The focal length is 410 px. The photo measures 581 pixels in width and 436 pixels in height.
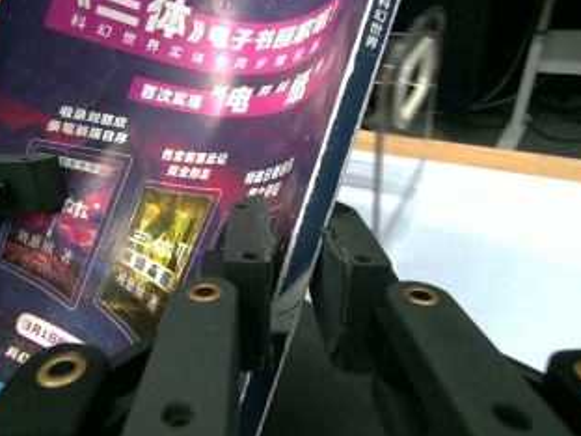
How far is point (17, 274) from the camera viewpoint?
6.08 inches

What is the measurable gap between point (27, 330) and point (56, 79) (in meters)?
0.10

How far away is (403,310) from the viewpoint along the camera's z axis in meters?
0.07

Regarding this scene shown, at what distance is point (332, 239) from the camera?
90 millimetres

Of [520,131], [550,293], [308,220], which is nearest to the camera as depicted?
[308,220]

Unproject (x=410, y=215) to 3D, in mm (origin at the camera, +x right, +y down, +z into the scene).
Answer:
(97, -2, 342)

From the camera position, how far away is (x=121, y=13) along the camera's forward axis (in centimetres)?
14.7

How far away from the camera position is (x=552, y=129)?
5.720 feet

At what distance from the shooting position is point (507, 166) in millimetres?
401

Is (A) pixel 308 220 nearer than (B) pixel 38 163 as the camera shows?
Yes

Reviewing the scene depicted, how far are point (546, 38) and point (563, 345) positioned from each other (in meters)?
1.62

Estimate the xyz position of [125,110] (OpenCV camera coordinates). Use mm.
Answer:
(-64, -42, 152)

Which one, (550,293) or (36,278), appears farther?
(550,293)

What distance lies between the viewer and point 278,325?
92mm

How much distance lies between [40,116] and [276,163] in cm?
9.6

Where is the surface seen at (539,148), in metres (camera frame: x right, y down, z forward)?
(0.960, -0.272, 1.651)

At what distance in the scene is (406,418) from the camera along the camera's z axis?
67 mm

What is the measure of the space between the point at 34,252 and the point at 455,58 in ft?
5.29

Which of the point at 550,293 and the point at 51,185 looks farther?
the point at 550,293

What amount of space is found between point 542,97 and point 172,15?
2.18m

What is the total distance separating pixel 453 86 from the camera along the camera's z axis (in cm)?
154.8

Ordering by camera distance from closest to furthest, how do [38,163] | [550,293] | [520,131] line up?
[38,163] < [550,293] < [520,131]
